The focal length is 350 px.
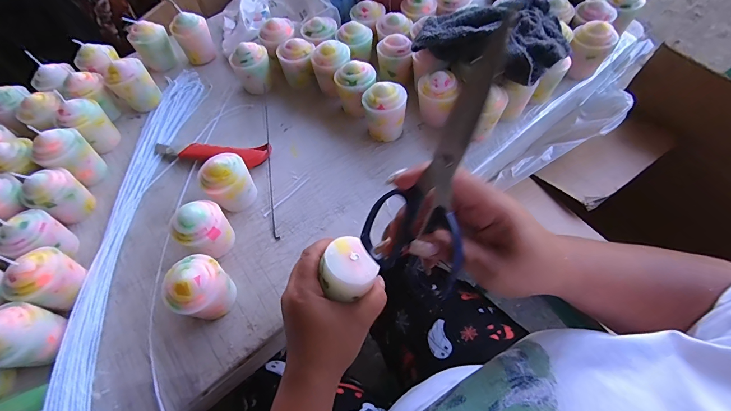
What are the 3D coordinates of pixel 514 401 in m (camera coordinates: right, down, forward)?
(0.098, 0.129, 0.228)

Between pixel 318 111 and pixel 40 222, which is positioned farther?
pixel 318 111

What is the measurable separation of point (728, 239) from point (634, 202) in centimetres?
14.3

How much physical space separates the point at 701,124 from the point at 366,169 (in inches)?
21.36

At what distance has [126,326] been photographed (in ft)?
1.223

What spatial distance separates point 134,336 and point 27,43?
1.796 m

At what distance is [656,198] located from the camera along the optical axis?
649 millimetres

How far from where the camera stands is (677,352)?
213 millimetres

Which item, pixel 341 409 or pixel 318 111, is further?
pixel 318 111

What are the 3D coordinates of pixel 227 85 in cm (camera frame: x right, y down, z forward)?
(-22.9, -19.9, 57.4)

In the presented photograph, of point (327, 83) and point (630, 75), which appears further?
point (630, 75)

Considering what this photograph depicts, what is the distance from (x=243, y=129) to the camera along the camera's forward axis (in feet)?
1.704

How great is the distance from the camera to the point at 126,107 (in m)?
0.549

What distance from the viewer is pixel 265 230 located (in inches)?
16.74

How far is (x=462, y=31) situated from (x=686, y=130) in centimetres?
44.3

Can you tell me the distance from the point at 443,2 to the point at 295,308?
20.82 inches

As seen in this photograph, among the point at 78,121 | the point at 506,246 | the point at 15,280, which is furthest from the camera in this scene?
the point at 78,121

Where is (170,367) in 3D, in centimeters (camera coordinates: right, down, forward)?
(-19.8, 16.5, 35.2)

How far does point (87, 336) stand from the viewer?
358mm

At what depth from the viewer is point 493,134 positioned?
0.476 metres

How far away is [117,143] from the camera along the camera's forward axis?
0.512 m

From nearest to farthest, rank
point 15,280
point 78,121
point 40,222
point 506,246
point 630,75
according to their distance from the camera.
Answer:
point 506,246, point 15,280, point 40,222, point 78,121, point 630,75

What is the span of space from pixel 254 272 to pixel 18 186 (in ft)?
0.990
